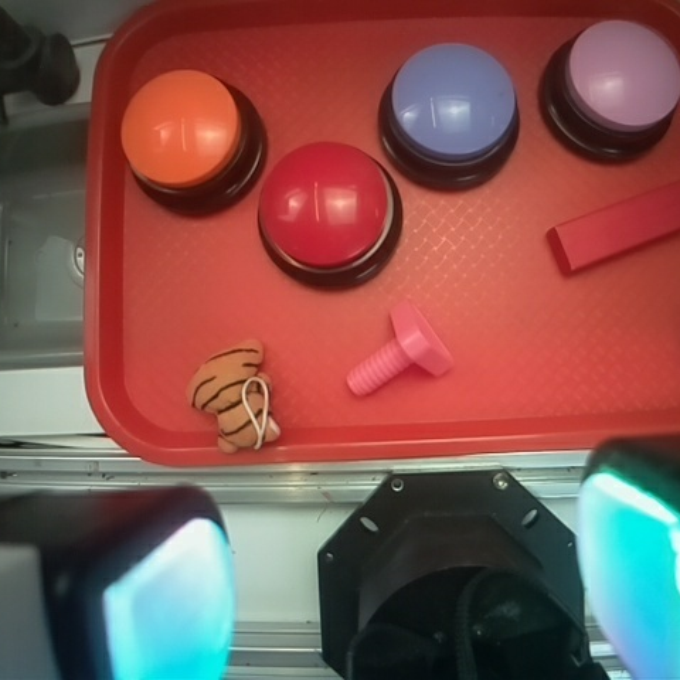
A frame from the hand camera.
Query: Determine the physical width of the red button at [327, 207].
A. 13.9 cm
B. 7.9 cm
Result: B
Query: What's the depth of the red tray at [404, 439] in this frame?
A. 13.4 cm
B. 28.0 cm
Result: B
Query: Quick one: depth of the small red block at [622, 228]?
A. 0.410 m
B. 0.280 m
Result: B
